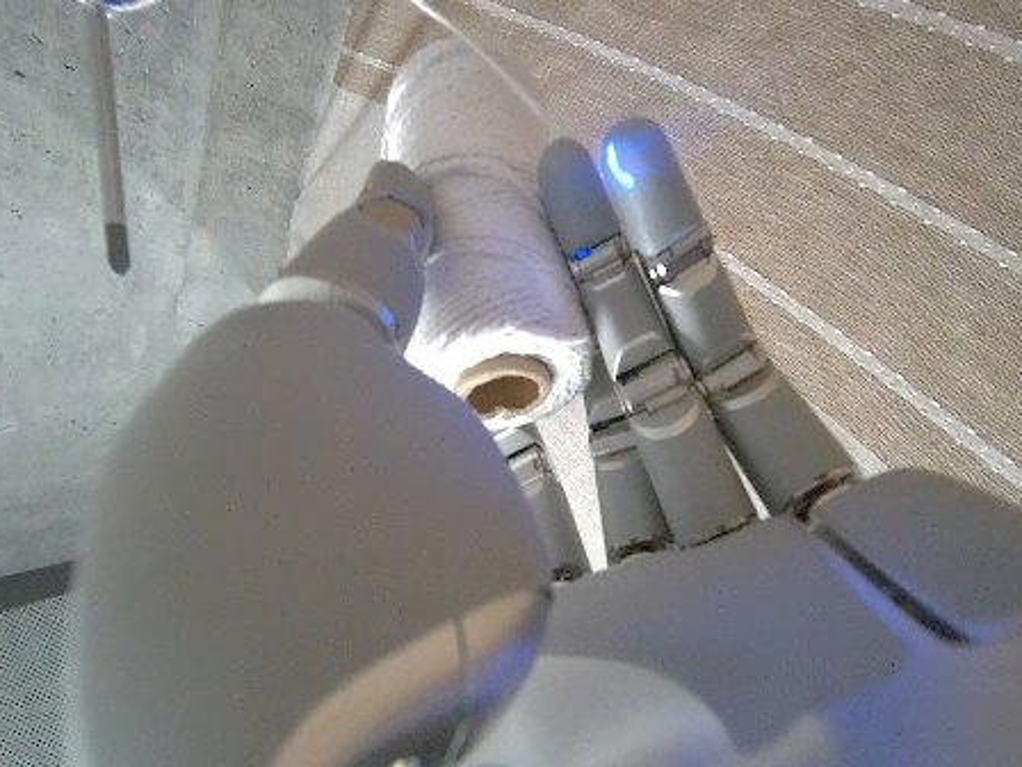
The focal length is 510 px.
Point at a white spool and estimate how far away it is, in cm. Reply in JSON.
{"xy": [500, 345], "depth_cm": 11.0}
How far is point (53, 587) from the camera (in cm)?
116.3
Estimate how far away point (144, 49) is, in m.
0.754
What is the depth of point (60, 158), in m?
0.765
